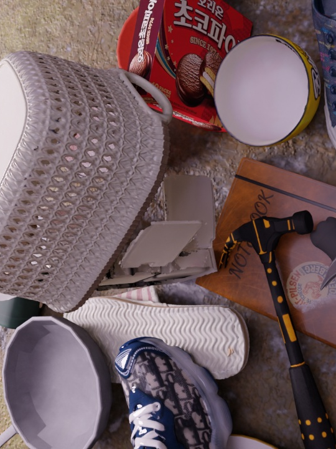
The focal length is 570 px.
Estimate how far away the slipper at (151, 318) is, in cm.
68.7
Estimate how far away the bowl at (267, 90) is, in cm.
62.7
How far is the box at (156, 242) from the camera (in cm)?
61.8
